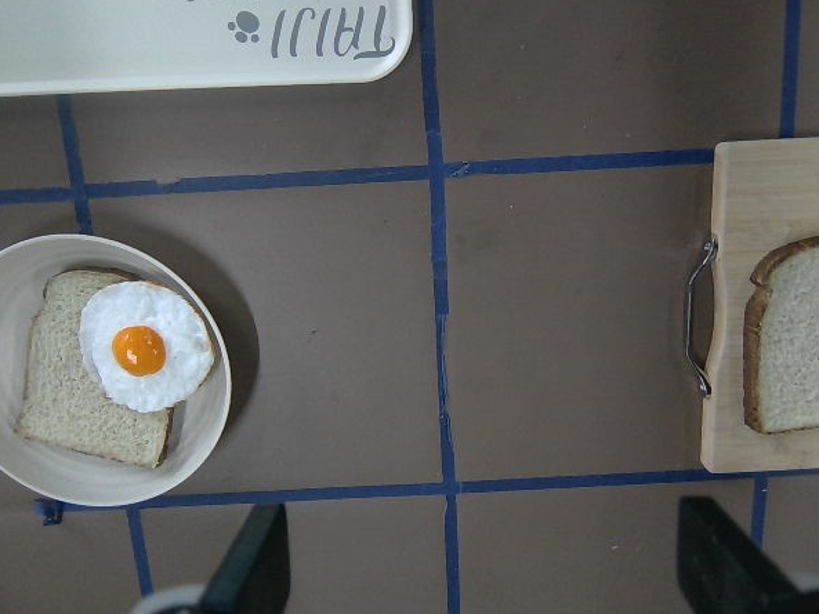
[INFO] distance, fingertips to the bread seen at <807, 313>: 367 millimeters
